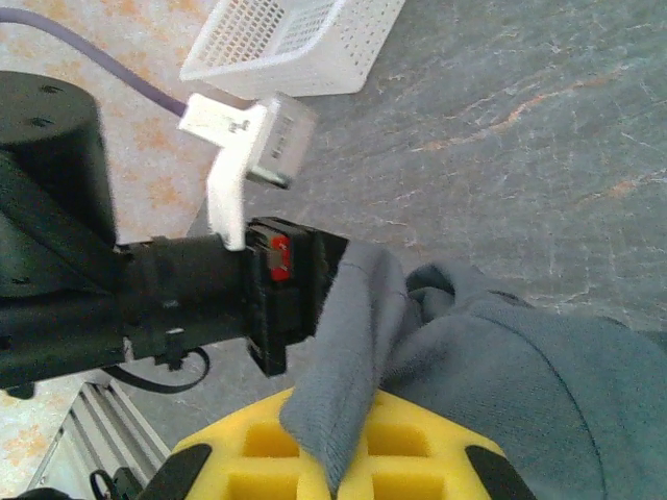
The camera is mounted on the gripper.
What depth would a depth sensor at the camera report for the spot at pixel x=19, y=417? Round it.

approximately 59 cm

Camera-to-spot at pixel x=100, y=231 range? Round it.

approximately 15 cm

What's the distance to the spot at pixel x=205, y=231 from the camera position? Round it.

approximately 60 cm

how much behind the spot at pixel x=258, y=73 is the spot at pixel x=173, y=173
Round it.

approximately 18 cm

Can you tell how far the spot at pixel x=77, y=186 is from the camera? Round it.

approximately 13 cm

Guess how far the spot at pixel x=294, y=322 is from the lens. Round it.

approximately 19 cm

